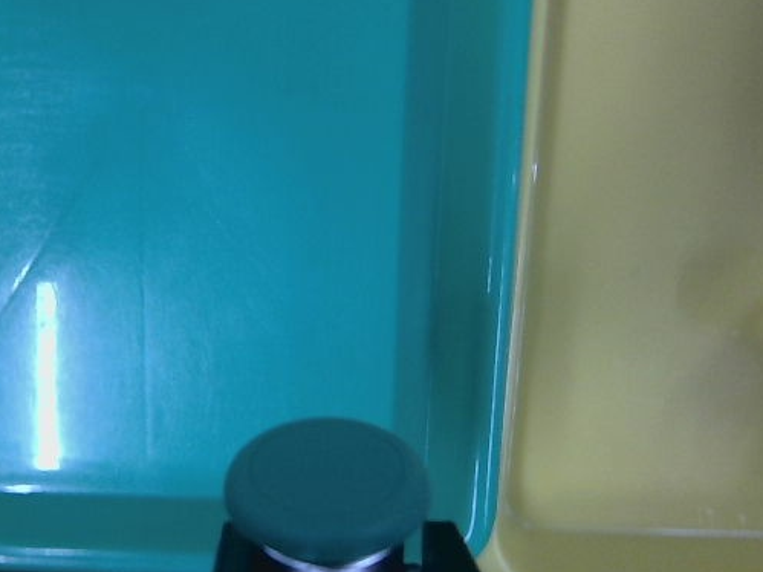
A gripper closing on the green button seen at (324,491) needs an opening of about 3.8 cm.
